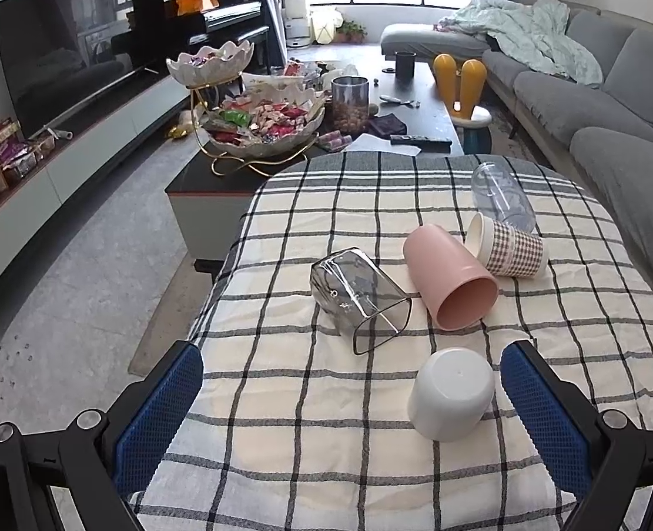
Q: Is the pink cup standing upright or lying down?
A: Lying on its side
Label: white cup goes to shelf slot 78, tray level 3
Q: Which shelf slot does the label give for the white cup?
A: Slot 78
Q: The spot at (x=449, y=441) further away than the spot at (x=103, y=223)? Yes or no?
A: No
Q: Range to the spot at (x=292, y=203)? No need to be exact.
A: ~0.53 metres
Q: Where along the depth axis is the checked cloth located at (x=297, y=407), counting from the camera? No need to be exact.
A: ~0.31 metres
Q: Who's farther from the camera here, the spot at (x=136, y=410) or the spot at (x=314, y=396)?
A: The spot at (x=314, y=396)
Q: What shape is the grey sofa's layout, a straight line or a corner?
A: A corner, roughly L-shaped
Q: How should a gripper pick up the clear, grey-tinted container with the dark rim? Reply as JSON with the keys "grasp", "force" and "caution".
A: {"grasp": "close the jaws across its sides, around the middle of the body", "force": "gentle", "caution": "it is lying on its side and may be breakable, so avoid squeezing hard or letting it roll"}
